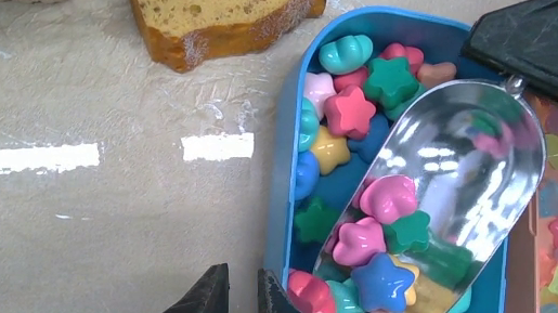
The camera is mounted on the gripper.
How far away along the pointing direction is the blue tray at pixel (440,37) from the gripper fingertips?
A: 4 inches
B: 1 inch
C: 2 inches
Answer: A
Right or left: which way to slide the gripper toward the metal scoop at pixel (477,185)?
A: left
B: right
Answer: B
Is the blue tray positioned to the left or right of the gripper in this frame?
A: right
B: left
Answer: A
